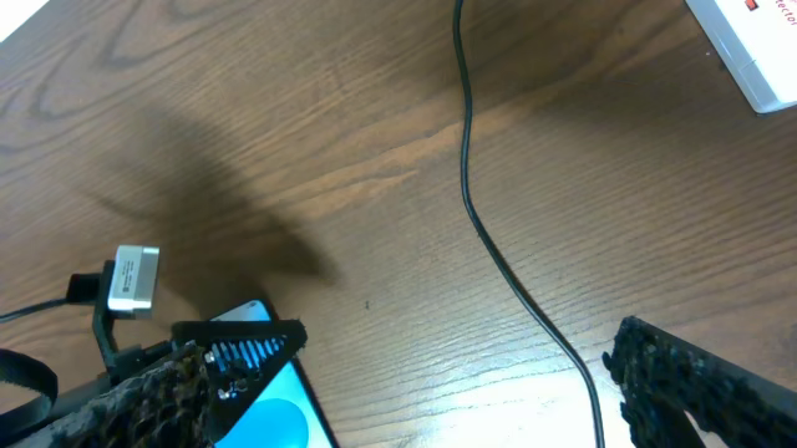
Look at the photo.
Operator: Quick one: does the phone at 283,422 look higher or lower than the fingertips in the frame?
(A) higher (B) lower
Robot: B
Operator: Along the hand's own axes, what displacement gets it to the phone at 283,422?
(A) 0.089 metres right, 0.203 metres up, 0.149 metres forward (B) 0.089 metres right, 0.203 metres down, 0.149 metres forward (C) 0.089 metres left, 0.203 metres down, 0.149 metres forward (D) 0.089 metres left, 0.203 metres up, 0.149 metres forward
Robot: C
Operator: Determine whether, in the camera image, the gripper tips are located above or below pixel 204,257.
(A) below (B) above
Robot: A
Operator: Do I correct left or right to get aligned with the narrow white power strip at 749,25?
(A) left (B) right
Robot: B
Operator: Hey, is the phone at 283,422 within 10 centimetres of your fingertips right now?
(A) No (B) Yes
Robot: A
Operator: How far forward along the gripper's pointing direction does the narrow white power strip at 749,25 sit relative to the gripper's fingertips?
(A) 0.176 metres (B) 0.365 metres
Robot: A
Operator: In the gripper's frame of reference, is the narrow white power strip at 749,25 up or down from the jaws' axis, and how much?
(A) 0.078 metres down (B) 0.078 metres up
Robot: B
